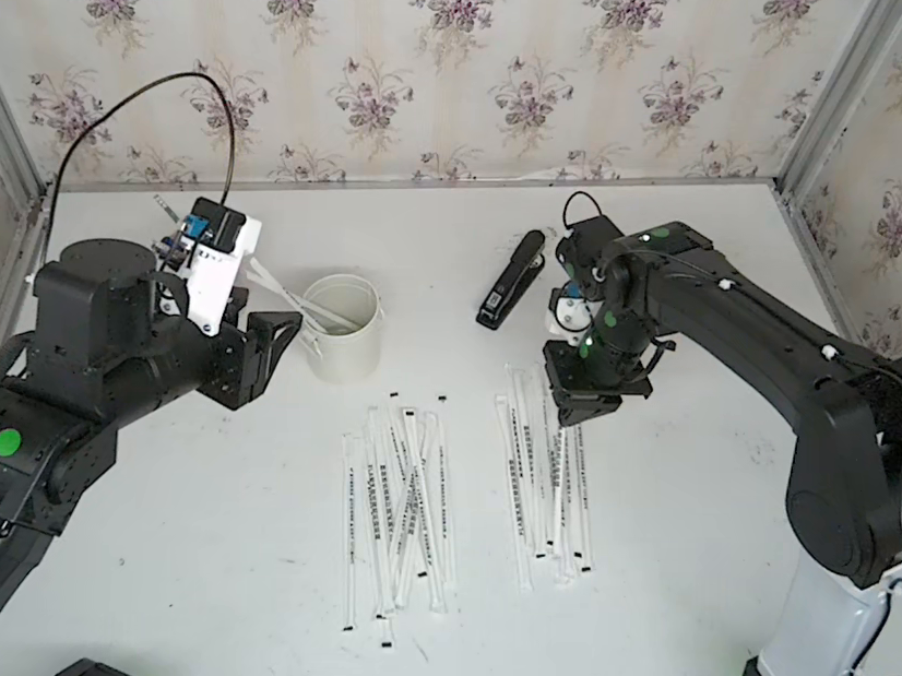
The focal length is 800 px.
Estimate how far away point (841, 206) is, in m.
1.184
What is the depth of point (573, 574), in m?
0.854
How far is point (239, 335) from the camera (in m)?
0.563
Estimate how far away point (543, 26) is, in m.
1.084
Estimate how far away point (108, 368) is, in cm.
48.0
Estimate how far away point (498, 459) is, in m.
0.942
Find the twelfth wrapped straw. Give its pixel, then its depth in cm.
(370, 411), 98.6 cm
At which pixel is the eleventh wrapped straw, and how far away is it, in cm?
(442, 436), 95.7 cm
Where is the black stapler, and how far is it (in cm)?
(520, 273), 108.5 cm
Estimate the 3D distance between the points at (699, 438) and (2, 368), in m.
0.787
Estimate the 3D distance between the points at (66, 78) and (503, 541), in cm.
84.7
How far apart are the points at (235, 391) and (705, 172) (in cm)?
96.8
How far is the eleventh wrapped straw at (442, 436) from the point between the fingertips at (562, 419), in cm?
15.2
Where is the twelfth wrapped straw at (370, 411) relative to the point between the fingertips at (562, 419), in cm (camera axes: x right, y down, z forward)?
-21.5, 1.0, 10.4
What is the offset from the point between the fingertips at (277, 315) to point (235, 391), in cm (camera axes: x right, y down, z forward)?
-1.8, 4.9, -9.4
